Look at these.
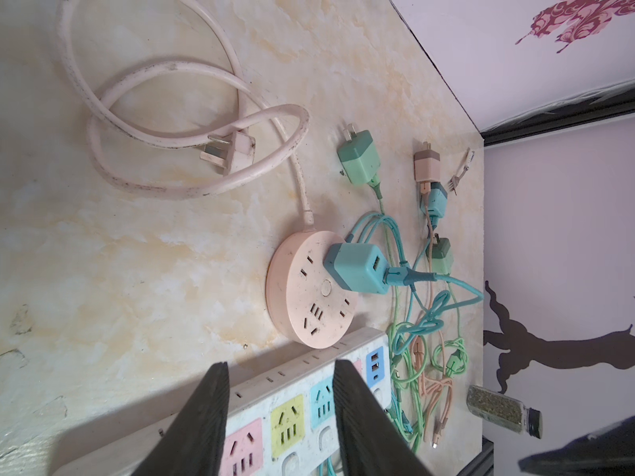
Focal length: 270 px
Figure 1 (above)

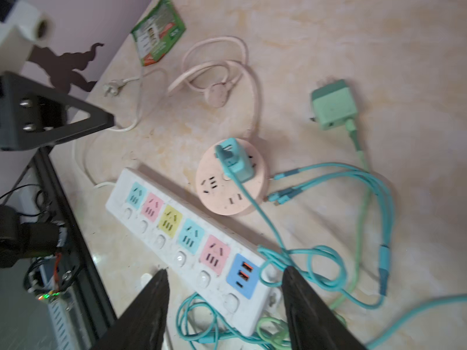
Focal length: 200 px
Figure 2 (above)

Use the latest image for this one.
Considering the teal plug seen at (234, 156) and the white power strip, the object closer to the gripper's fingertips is the teal plug.
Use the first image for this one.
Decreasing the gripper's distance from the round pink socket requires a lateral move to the right.
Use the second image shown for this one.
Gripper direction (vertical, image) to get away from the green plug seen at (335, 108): down.
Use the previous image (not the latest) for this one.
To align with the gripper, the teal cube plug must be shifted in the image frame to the left.
